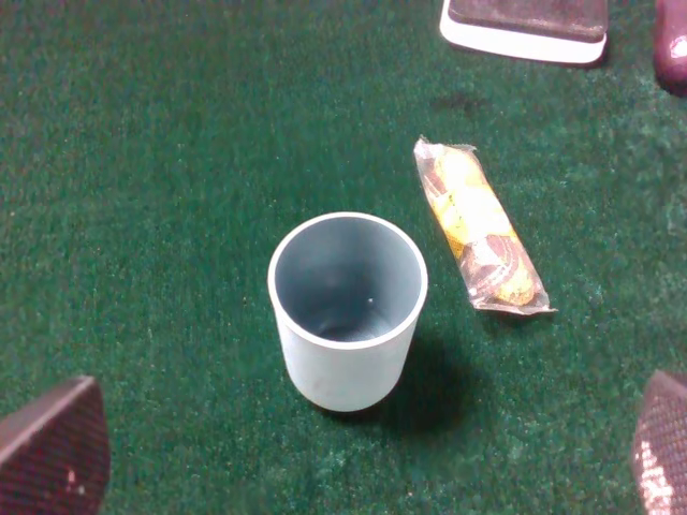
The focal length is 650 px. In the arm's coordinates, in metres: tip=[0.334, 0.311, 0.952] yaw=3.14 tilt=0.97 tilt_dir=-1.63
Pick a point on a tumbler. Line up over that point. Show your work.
Tumbler: at (347, 310)
Spot straight below the gripper: below the image
Error right in the image ≈ 0.014 m
Error up in the image ≈ 0.138 m
Image right, in the arm's axes = (cos(yaw), sin(yaw)) = (cos(3.14), sin(3.14)) = (-1.000, 0.002)
Image up, in the arm's axes = (-sin(yaw), cos(yaw)) = (-0.002, -1.000)
Move = error right · image right + error up · image up = 0.014 · (-1.000, 0.002) + 0.138 · (-0.002, -1.000) = (-0.014, -0.138) m
Goal = tip + move = (0.334, 0.311) + (-0.014, -0.138) = (0.320, 0.173) m
Distance to move = √((-0.014)² + (-0.138)²) = 0.139 m
Lined up before moving (within 0.02 m)? 0.139 ≥ 0.02, so no
